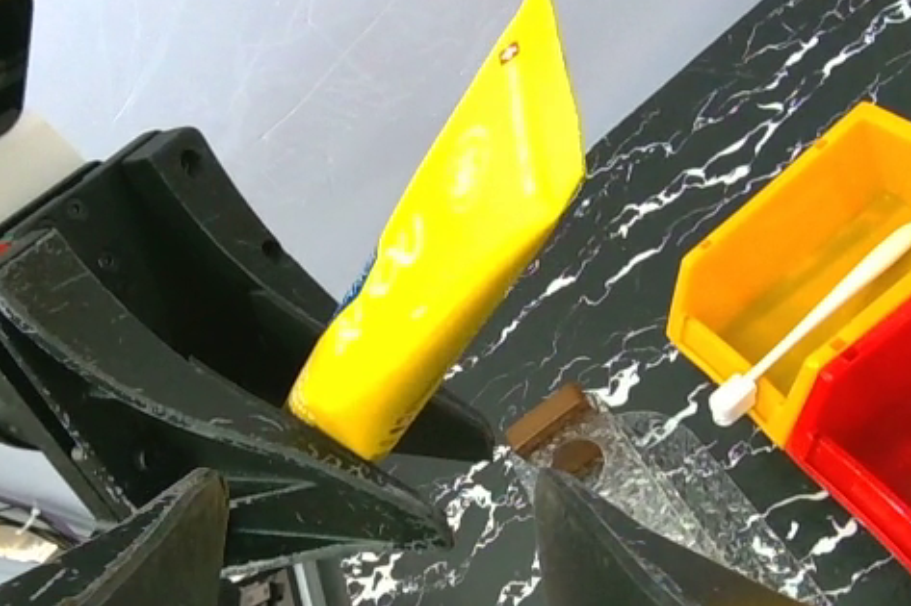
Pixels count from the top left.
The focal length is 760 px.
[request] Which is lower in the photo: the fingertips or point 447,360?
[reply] the fingertips
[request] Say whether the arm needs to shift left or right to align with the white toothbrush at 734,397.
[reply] right
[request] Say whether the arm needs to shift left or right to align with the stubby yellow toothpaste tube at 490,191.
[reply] right
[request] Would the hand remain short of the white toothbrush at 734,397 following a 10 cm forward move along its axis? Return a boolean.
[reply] true
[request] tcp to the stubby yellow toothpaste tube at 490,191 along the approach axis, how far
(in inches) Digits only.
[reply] 0.6
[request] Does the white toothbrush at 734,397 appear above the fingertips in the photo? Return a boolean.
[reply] true
